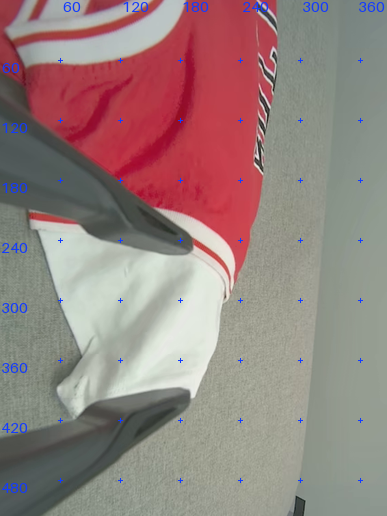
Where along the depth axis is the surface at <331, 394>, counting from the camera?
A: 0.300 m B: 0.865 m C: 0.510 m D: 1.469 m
C
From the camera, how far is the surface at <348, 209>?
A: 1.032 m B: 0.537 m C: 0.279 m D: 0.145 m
B
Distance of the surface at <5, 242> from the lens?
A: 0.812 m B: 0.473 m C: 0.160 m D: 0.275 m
C
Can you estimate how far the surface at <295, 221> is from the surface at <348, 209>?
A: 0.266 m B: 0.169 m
A
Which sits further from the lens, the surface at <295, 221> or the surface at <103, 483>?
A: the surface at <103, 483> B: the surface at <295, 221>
B
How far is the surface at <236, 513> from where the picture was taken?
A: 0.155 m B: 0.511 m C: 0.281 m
C
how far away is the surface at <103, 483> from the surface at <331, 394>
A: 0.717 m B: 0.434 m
B
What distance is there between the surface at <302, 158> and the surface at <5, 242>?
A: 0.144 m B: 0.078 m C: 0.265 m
C
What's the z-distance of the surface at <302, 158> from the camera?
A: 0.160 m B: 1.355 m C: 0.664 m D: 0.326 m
D
